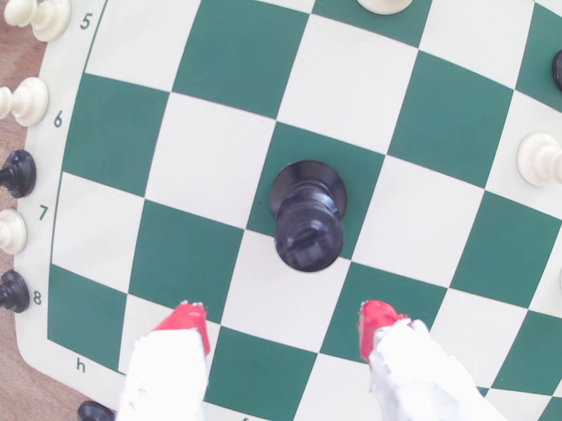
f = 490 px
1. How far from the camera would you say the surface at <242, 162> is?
The camera is 15.6 cm from the surface at <242, 162>.
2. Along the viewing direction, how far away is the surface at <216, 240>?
It's roughly 16.2 cm from the lens.
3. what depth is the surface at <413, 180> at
Maybe 15.4 cm.
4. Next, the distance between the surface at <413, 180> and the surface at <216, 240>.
My estimate is 6.9 cm.
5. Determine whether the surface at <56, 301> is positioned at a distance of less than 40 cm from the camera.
Yes
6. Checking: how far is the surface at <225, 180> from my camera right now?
15.8 cm from the camera.
